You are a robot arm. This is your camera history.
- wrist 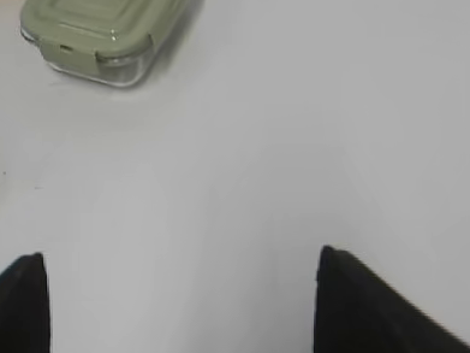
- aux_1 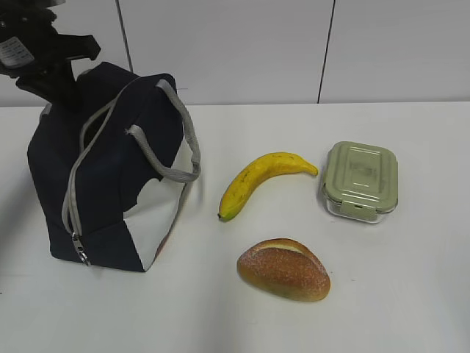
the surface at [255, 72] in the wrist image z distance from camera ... 46.5cm
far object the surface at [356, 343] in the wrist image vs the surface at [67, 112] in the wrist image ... the surface at [67, 112] in the wrist image
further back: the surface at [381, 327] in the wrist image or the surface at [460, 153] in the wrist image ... the surface at [460, 153] in the wrist image
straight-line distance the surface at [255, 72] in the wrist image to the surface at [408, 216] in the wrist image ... 16.1cm
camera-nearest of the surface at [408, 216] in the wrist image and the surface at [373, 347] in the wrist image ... the surface at [373, 347] in the wrist image
